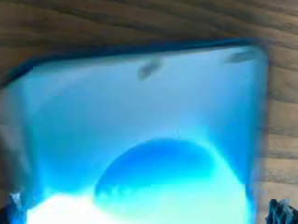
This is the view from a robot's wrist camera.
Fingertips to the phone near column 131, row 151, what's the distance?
Around 1 inch to the phone near column 131, row 151.

